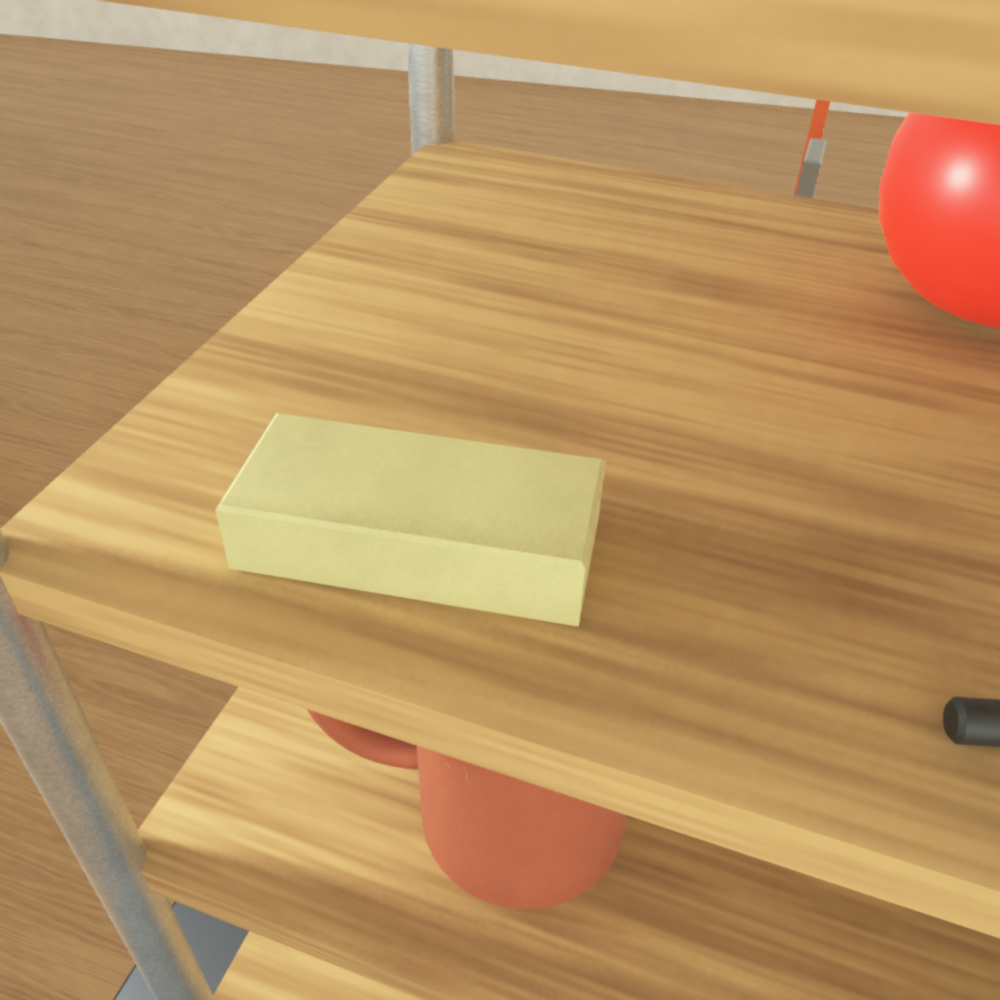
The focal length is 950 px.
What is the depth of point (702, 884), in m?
0.29
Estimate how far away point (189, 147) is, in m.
3.13
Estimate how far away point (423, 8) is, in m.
0.10
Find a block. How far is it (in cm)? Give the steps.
Location: (416, 517)
Edge pixels: (232, 483), (593, 543)
Size in pixels = √((593 - 232)² + (543 - 483)²) = 366 px
True size ≈ 7.6 cm
Depth = focal length · true size / size in pixels = 950 · 7.6 / 366 = 19.7 cm
